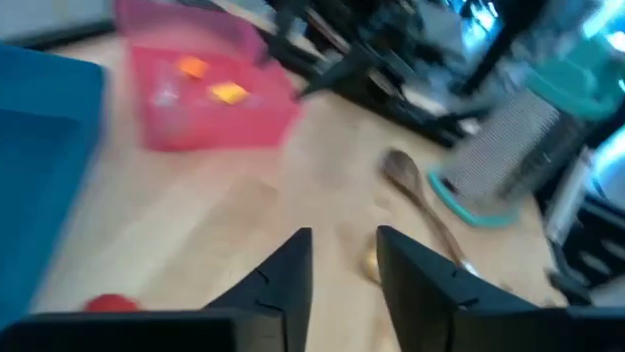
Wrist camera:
1. Which sits closer to the camera, the surface at [196, 132] or the surface at [99, 48], in this frame?
surface at [196, 132]
2. Let me know the depth of the surface at [29, 209]. Give it in mm.
260
3. I'd like to know which is nearer the camera: the surface at [340, 177] or the surface at [258, 195].
surface at [258, 195]
4. What's the range from the camera to the surface at [120, 77] in mm?
422
5. How far do you reckon the surface at [340, 177] is from the surface at [29, 209] in mm?
311
6. what is distance between the surface at [196, 132] and the surface at [99, 48]
Give it in mm.
235
7. Please tell me the depth of the surface at [150, 135] as seen from the camera. Give it in mm.
348
